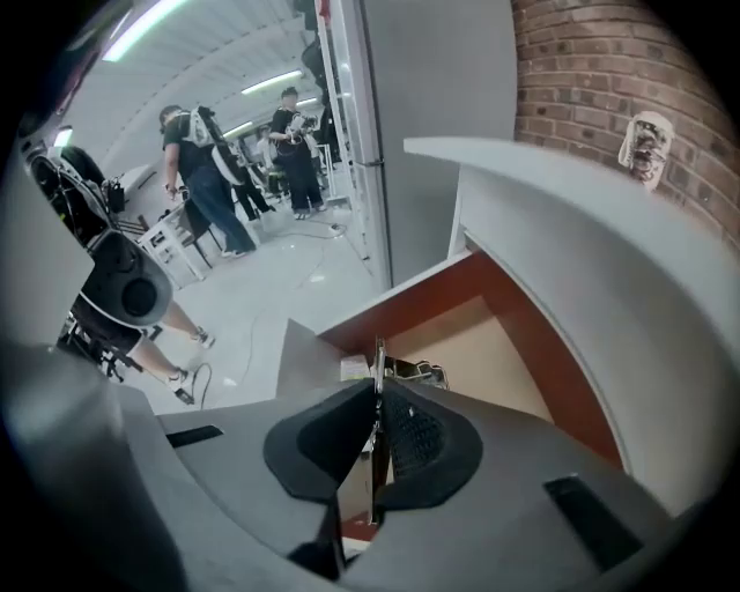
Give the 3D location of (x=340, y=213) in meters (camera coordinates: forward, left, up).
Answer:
(1.886, 0.438, 0.933)

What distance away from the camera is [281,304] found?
1.078 m

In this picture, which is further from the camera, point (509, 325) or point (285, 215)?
point (285, 215)

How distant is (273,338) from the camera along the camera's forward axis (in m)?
0.918

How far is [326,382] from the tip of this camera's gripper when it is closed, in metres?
0.168

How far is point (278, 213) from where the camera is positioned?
7.273ft

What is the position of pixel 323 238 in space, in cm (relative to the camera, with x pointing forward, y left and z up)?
(156.0, 52.0, 52.1)

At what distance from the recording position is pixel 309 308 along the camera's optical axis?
1037mm

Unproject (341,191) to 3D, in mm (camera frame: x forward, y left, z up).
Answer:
(1830, 426, 1190)

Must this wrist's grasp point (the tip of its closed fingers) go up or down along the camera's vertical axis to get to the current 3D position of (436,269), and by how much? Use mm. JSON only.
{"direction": "up", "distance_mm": 85}

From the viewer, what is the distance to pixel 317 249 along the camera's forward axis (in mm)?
1457

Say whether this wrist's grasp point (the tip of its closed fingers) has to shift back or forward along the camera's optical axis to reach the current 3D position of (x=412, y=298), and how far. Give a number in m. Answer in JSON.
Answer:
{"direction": "forward", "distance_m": 0.140}

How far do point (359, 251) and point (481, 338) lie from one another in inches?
47.97

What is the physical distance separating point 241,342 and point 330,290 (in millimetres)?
667

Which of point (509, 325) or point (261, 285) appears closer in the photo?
point (509, 325)

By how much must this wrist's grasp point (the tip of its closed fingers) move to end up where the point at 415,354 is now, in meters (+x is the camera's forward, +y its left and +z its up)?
(0.163, -0.067, -0.044)

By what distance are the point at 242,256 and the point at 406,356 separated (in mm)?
2087

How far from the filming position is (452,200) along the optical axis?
54.7cm

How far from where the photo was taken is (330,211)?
197.9cm

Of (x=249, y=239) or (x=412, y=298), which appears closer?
(x=412, y=298)

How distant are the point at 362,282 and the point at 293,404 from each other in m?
1.065

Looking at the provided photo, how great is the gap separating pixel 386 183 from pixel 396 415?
0.561 metres

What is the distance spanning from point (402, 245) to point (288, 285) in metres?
0.942

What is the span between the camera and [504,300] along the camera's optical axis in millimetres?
179

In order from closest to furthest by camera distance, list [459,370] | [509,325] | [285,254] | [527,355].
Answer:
[527,355]
[509,325]
[459,370]
[285,254]

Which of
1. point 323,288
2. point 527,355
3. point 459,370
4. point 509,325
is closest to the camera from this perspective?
point 527,355

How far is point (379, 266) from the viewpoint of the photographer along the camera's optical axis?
0.710 m
